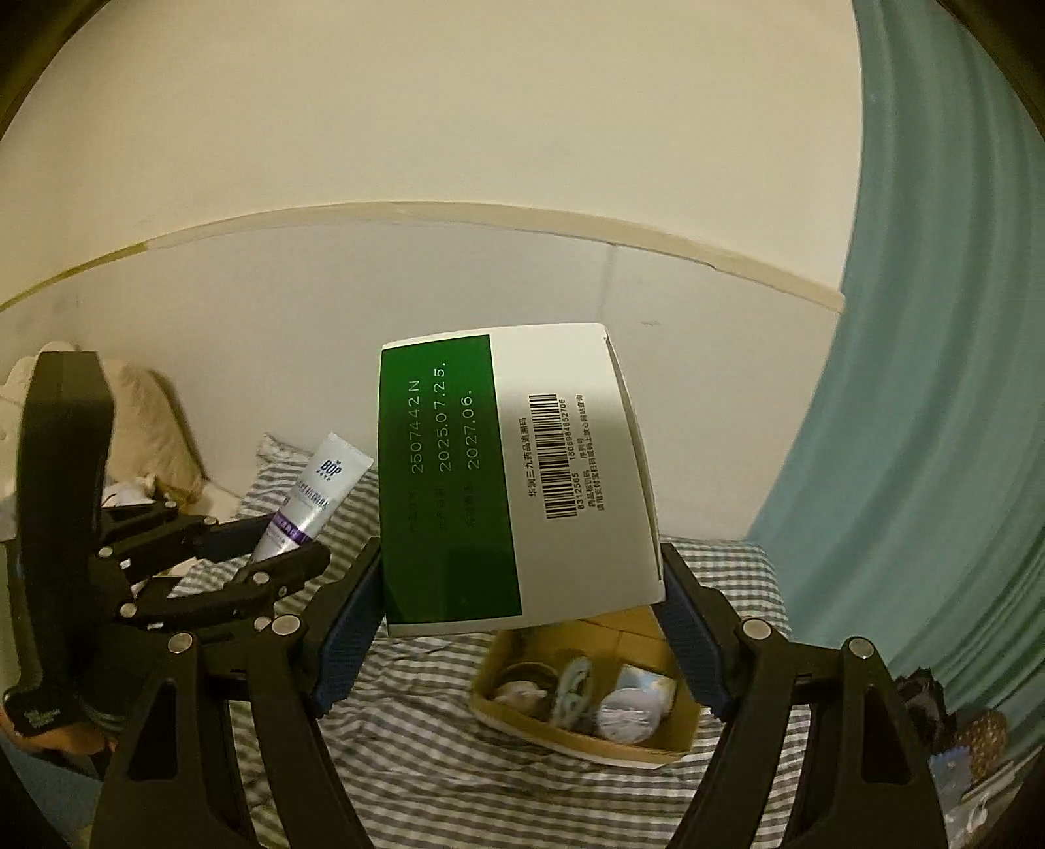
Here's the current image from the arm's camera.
- is a 15 cm opening between the fingers too small for the green medicine box seen at (509, 477)? Yes or no?
- No.
- For reaching the green medicine box seen at (509, 477), does the cardboard box seen at (588, 738) go up or down in the picture?
- Up.
- Tell me whether the cardboard box seen at (588, 738) has to head closer to the camera or farther from the camera to reach the green medicine box seen at (509, 477).
- Closer.
